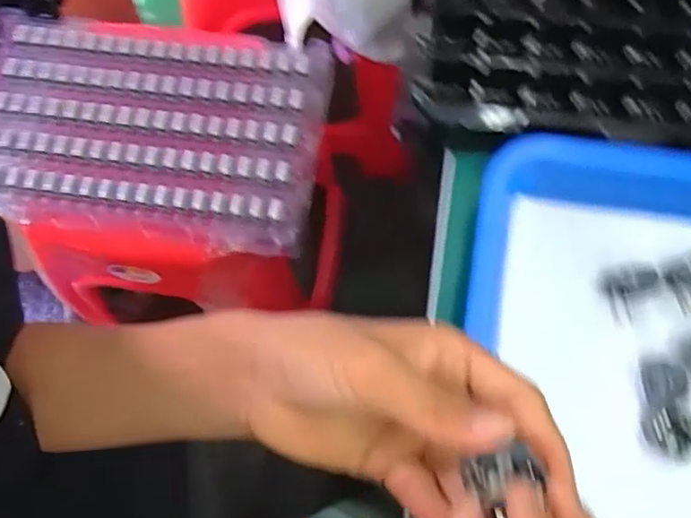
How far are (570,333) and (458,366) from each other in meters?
0.172

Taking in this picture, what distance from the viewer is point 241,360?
0.877 feet

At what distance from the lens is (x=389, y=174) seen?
1083 millimetres

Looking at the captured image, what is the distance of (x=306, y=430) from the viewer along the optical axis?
0.876 feet

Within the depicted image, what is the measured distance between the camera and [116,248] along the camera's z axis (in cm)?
66.3

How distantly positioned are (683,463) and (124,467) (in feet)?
1.147

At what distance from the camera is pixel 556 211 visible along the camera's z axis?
401 millimetres

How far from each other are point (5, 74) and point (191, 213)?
266mm

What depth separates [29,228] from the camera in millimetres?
667

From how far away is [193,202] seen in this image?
2.081 ft

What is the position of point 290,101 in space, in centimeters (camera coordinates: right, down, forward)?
(-5.8, -16.6, 67.3)

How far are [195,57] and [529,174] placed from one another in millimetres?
442

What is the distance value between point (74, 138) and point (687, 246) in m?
0.577

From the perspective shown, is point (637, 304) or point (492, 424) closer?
point (492, 424)

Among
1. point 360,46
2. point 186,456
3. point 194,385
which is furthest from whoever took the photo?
point 360,46

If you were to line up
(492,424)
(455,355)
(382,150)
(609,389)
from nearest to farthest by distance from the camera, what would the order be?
1. (492,424)
2. (455,355)
3. (609,389)
4. (382,150)

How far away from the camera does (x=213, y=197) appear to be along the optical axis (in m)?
0.635

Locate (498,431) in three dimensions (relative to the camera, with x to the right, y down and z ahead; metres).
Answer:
(0.053, 0.060, 0.217)

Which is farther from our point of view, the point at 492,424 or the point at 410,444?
the point at 410,444

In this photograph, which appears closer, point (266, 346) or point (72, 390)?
point (266, 346)

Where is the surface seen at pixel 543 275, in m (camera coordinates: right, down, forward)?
(0.125, 0.011, 0.400)

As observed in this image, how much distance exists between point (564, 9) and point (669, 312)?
8.14 inches

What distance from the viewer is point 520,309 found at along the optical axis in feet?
1.330
